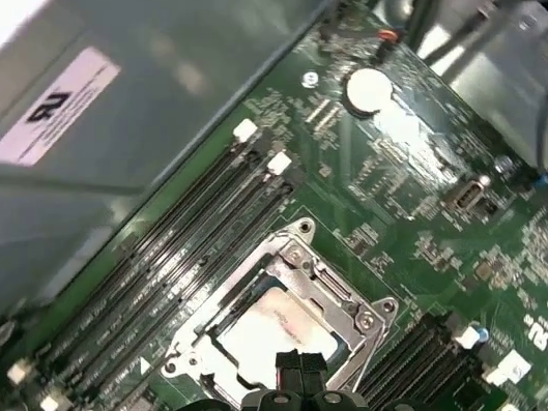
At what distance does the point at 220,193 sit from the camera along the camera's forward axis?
19.4cm

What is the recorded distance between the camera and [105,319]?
19.6 centimetres

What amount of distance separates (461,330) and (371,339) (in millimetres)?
41

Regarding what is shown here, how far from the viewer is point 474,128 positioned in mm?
196

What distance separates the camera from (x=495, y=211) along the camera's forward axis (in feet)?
0.646

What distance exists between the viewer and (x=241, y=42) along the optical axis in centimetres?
14.6

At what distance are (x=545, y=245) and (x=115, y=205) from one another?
202mm

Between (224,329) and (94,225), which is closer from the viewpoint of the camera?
(94,225)

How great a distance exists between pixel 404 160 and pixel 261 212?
0.240 ft

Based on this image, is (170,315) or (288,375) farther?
(170,315)

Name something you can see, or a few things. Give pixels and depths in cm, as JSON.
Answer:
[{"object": "cpu", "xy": [275, 326], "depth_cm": 19.0}]

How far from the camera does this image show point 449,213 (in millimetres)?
198

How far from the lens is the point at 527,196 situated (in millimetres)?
197

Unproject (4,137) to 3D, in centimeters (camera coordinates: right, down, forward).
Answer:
(-5.3, -1.3, 8.0)

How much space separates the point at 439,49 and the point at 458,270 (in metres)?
0.113

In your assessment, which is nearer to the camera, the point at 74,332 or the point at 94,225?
the point at 94,225

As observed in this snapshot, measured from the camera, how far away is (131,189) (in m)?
0.172

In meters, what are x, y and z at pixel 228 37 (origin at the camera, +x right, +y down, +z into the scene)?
(-0.015, -0.054, 0.131)
